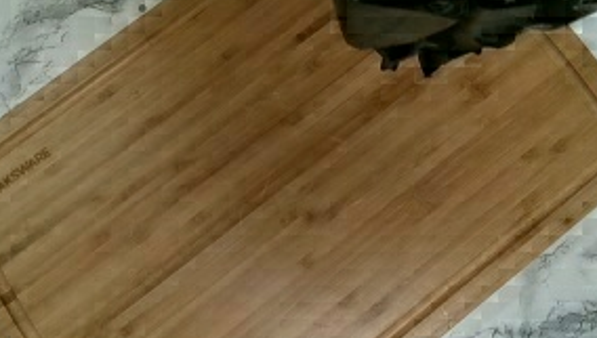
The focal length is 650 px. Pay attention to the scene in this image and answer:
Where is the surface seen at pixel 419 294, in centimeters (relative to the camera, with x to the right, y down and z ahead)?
(7.7, 8.0, 41.2)

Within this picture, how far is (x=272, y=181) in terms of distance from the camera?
428 millimetres

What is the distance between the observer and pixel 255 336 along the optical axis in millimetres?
409

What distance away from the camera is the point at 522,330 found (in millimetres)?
415

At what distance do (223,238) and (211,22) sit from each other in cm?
15.3

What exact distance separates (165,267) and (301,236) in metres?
0.091

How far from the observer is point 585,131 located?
0.430m

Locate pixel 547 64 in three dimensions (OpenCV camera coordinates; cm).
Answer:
(16.8, -7.1, 44.0)

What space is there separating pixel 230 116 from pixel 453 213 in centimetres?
16.1

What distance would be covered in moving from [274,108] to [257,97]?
14 mm

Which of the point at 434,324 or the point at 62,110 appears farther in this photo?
the point at 62,110

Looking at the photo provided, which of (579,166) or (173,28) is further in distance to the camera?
(173,28)

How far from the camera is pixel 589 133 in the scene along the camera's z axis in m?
0.429

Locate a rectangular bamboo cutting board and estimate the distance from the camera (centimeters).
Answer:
[284,217], 42.3 centimeters

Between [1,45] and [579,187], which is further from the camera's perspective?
[1,45]

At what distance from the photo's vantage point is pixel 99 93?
0.450 metres

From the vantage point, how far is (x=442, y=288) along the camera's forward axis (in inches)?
16.26

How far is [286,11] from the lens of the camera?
0.457 metres
